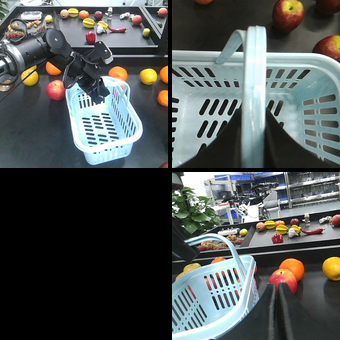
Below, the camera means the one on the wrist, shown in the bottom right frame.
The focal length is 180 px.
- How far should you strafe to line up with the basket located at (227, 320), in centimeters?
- Roughly 7.2 centimeters left.
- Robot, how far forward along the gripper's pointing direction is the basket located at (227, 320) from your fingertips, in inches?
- 4.6 inches ahead.
